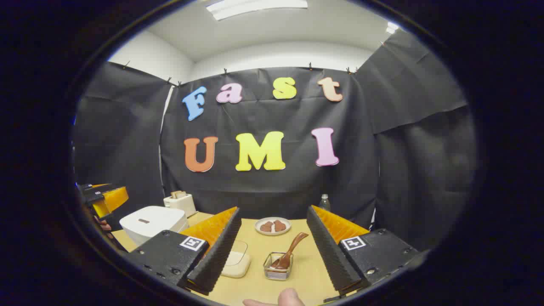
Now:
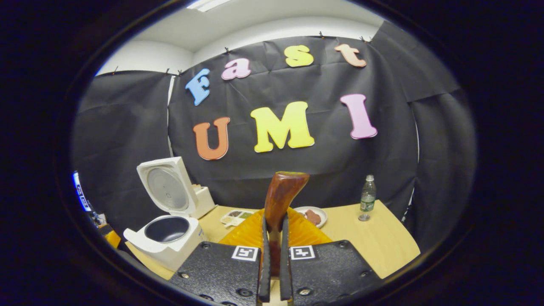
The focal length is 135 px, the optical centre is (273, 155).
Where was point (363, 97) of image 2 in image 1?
[331, 130]
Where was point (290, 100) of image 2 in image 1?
[270, 130]
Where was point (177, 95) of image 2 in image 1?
[173, 106]
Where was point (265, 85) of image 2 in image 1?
[251, 113]
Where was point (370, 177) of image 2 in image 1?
[325, 195]
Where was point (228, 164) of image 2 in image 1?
[211, 177]
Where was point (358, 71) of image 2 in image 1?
[333, 105]
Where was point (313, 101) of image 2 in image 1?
[288, 132]
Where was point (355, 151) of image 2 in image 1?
[318, 175]
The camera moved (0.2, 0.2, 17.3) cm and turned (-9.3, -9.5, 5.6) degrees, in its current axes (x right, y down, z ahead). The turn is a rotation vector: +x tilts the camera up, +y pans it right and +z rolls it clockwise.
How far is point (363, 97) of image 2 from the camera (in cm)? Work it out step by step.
Match in image 1: (331, 130)
Lens distortion: too large to triangulate
Depth ~ 62.4 cm
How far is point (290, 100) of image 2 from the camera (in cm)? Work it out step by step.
Match in image 1: (270, 130)
Lens distortion: too large to triangulate
Depth ~ 76.5 cm
